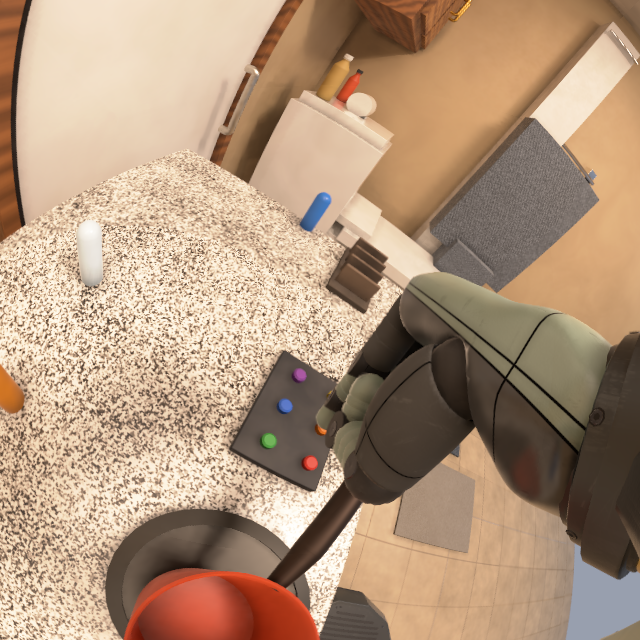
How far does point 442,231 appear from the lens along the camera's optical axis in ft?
4.758

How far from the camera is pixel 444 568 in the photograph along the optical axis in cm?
111.3

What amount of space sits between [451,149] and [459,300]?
1.708m

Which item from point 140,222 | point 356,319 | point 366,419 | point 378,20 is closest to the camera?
point 366,419

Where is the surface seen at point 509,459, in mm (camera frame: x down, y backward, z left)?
(35, -58, -47)

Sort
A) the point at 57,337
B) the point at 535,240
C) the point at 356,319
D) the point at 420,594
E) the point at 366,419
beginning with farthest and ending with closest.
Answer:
1. the point at 535,240
2. the point at 420,594
3. the point at 356,319
4. the point at 57,337
5. the point at 366,419

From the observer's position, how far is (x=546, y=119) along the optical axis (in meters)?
0.935

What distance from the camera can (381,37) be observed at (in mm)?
1049

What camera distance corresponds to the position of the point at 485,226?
134.4 cm

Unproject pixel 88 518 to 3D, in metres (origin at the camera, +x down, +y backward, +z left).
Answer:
(0.171, -0.161, 0.199)

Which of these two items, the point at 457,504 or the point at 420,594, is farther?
the point at 457,504

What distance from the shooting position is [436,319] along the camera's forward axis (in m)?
0.105

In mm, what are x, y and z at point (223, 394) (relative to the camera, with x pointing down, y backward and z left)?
(80, -302, 103)

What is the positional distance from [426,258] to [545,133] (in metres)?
0.953

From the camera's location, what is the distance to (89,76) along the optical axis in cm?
27.6

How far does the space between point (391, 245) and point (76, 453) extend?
1.431 metres

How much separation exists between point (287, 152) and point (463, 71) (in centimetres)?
106.6

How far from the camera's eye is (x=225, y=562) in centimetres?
19.4

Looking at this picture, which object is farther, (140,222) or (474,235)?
(474,235)

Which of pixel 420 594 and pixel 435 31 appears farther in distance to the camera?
pixel 420 594

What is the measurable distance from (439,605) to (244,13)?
2.449m

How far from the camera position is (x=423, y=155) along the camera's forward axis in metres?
1.433

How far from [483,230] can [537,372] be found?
161.0cm
